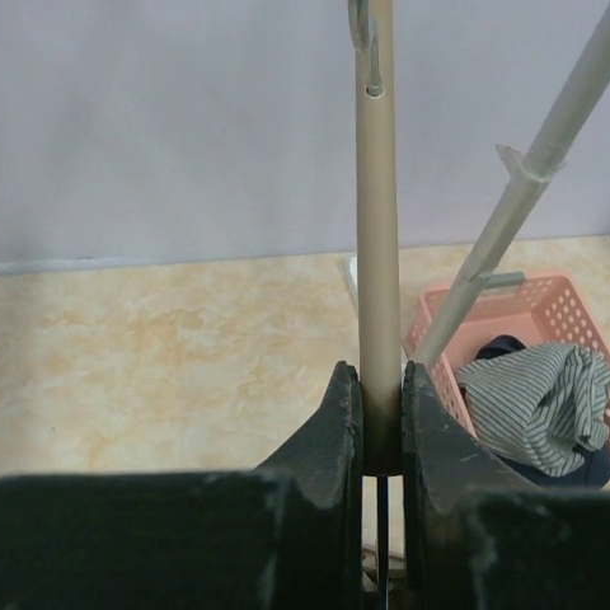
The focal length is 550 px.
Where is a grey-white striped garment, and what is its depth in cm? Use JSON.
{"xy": [538, 388], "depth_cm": 54.0}
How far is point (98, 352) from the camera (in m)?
0.577
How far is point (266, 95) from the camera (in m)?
0.507
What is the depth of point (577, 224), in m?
0.830
